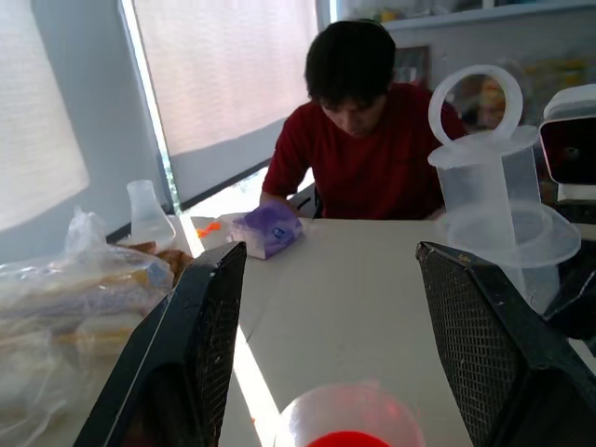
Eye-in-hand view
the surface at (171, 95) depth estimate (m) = 1.138
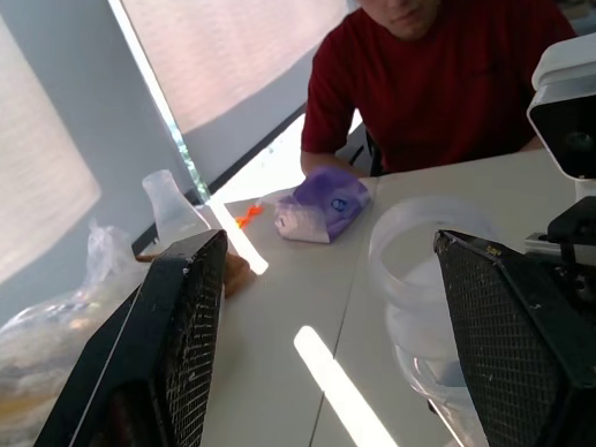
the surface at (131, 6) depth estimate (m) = 1.018
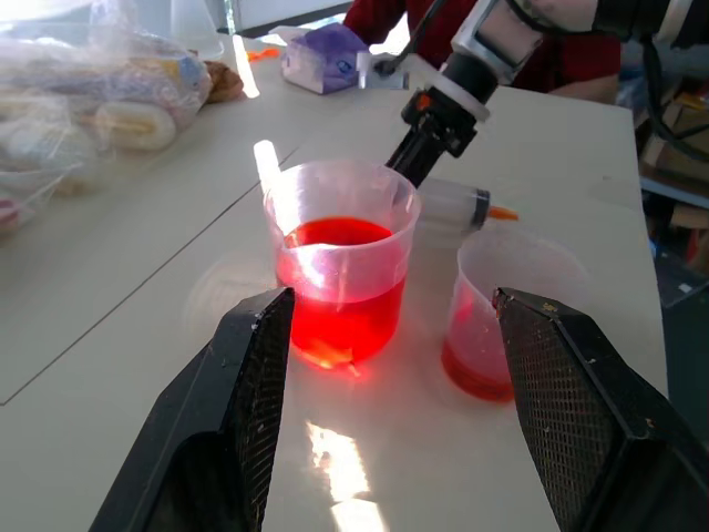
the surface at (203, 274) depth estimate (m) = 0.360
